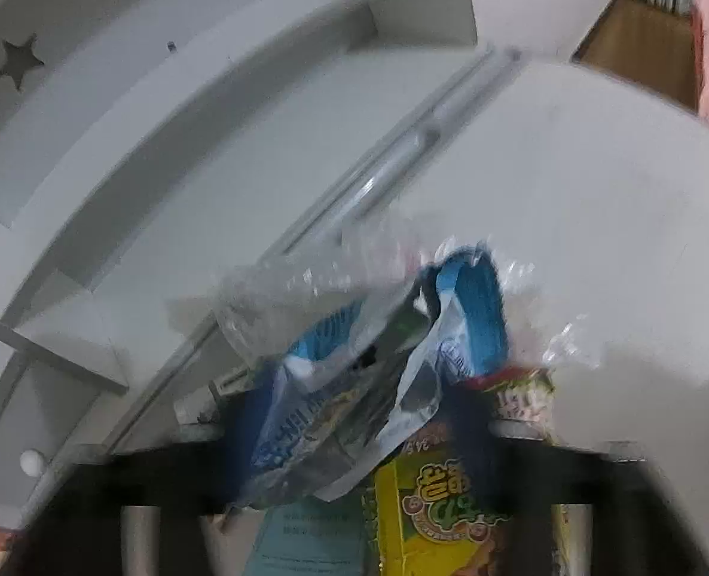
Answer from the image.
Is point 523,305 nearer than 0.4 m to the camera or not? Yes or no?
Yes.
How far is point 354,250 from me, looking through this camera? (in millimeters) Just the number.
244
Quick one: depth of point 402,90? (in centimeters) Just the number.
32.6
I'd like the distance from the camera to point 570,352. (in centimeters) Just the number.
17.7
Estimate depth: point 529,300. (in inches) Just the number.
7.8
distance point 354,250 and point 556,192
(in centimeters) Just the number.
15.1
